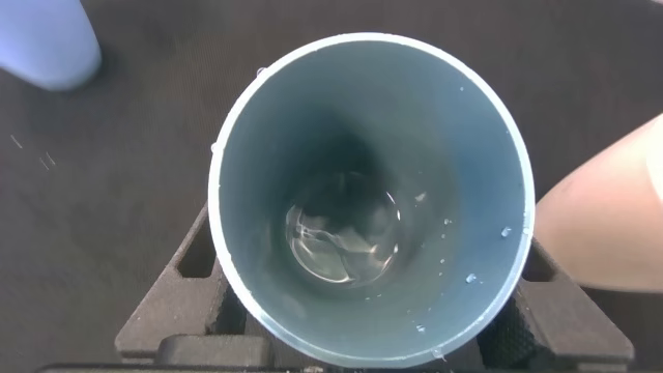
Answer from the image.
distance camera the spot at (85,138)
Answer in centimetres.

Roughly 22.4 cm from the viewpoint.

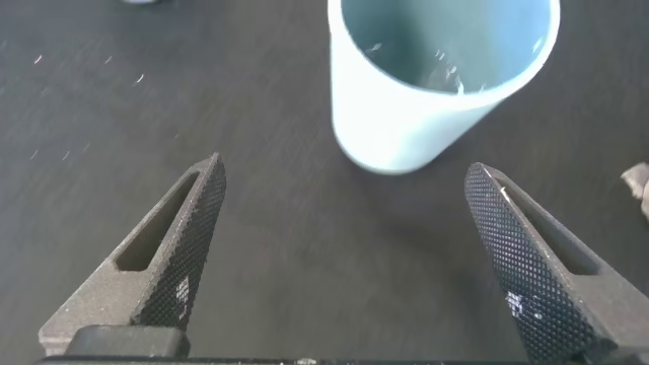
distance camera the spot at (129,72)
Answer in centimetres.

Roughly 21.0 cm from the viewpoint.

